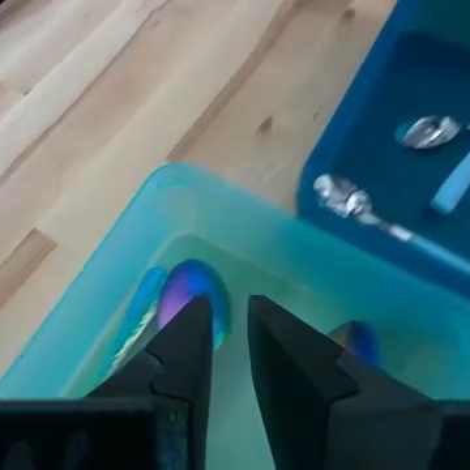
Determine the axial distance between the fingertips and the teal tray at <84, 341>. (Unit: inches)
About 4.9 inches.
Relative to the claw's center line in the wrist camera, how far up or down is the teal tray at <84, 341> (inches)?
About 3.6 inches down.
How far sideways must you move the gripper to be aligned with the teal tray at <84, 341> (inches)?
3.0 inches to the left, approximately.
